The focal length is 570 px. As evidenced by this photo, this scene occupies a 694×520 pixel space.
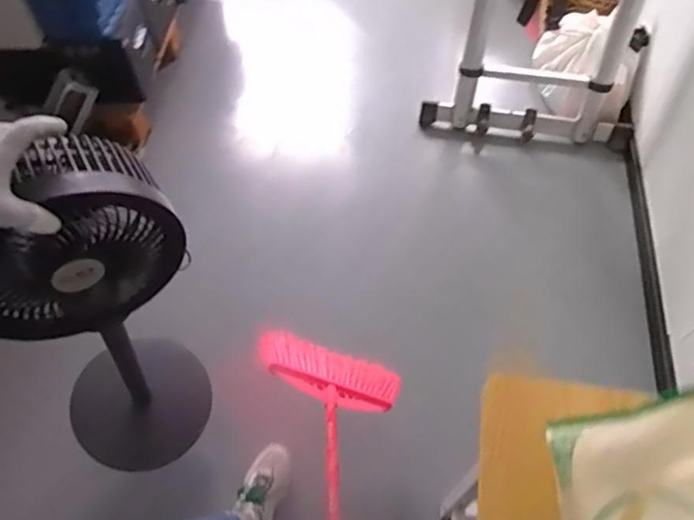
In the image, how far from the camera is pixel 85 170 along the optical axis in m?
0.515

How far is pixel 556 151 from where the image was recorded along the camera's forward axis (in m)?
1.780

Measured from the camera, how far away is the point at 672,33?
164.1 cm

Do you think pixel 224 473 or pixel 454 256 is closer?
pixel 224 473

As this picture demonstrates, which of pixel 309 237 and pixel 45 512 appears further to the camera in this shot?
pixel 309 237

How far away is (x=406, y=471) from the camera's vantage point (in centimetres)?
109.7

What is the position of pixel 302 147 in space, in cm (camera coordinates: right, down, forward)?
(-20.5, -51.4, 257.1)

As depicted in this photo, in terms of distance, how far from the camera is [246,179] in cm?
202.1

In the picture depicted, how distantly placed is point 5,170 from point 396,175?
157.2cm

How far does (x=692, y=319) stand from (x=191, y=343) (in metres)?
1.651

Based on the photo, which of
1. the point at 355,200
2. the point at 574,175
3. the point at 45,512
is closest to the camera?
the point at 45,512

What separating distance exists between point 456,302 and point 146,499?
125.6cm

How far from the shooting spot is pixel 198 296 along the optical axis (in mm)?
2139

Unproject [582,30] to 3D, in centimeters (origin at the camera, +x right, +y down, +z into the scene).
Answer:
(72.3, -70.4, 174.5)

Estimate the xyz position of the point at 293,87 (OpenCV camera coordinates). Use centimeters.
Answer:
(-24.1, -77.5, 254.2)

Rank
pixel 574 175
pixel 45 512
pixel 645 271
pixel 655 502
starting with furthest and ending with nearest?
pixel 574 175 > pixel 645 271 > pixel 45 512 > pixel 655 502

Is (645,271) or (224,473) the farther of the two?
(645,271)

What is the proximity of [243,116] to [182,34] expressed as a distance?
56.3 cm

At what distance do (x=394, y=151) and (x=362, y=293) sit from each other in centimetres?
54.8

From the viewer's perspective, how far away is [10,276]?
0.532 meters

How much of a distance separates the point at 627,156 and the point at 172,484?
152.5 cm

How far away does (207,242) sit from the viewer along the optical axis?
6.844 ft

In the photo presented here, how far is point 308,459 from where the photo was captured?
1249mm
